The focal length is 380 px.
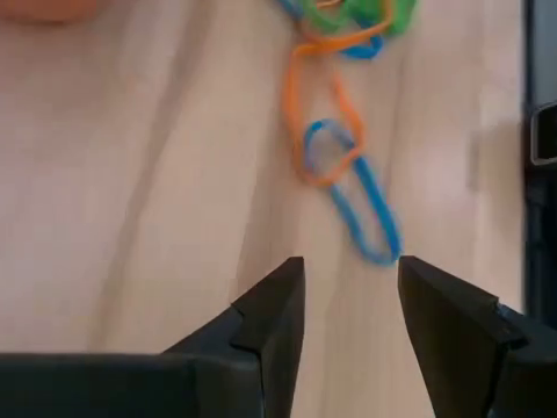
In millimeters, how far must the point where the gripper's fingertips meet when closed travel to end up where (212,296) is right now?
67

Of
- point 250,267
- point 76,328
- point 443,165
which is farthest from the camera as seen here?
point 443,165

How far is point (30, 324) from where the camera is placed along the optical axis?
0.130 meters

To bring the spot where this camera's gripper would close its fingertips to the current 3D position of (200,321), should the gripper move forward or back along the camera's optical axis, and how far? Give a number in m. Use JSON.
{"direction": "forward", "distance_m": 0.042}

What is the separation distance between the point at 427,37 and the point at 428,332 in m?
0.214

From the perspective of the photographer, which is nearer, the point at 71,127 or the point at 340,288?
the point at 71,127

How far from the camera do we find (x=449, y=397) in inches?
2.76

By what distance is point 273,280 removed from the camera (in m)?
0.087

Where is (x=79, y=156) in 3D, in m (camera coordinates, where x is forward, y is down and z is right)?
(0.145, -0.019, -0.073)

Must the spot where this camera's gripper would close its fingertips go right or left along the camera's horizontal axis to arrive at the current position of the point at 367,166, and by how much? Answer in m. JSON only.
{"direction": "right", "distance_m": 0.025}

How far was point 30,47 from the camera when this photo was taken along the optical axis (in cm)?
14.6

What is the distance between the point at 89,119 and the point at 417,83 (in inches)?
6.91

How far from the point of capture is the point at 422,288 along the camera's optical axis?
8.2 centimetres

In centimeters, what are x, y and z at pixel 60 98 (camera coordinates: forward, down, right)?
(14.7, -4.1, -8.0)

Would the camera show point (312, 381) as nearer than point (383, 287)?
Yes

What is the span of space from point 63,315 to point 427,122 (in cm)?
20.2

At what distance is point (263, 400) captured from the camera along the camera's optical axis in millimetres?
62

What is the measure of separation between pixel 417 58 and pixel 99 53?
17.3cm

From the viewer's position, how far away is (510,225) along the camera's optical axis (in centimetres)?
23.0

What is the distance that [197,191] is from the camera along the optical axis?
15.9 centimetres

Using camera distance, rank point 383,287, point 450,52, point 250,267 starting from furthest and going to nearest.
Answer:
point 450,52 > point 383,287 > point 250,267

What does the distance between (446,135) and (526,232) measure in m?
0.089

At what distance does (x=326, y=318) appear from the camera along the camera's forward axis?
0.170 metres

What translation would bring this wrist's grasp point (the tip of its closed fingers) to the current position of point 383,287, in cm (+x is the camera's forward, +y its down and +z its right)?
(7.7, 1.9, 3.2)

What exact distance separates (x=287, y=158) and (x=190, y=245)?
60 millimetres

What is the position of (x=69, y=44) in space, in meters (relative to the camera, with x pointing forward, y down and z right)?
(0.151, -0.063, -0.079)
